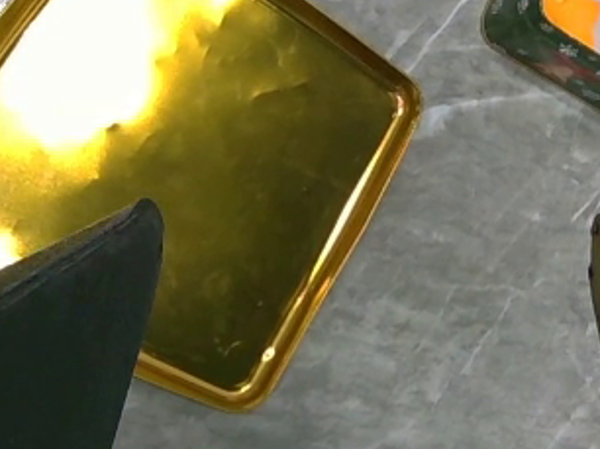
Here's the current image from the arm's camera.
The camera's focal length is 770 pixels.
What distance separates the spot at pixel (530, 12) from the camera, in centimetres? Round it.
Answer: 35
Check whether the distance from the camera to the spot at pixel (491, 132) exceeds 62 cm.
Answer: No.
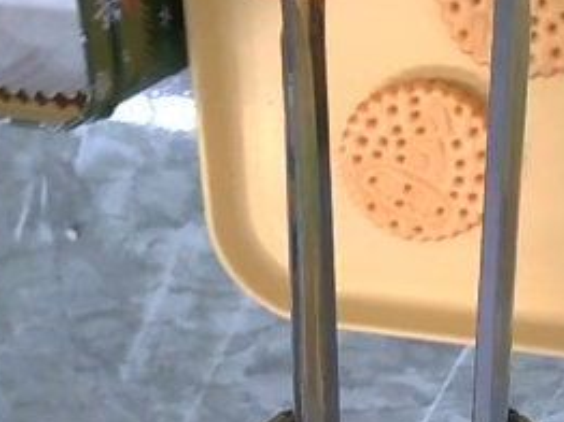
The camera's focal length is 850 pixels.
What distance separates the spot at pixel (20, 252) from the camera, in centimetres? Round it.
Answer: 32
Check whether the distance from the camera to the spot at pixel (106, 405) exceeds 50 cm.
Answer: No.
